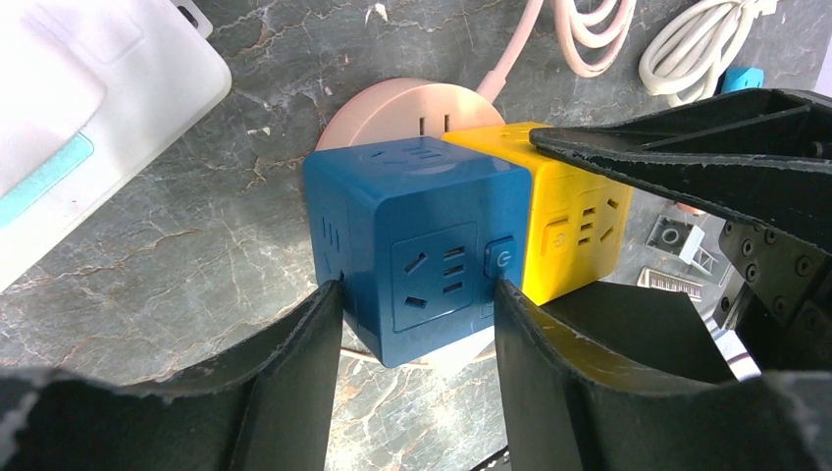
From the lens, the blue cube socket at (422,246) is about 123mm away.
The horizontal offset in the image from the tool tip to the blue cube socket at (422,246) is 2mm right.
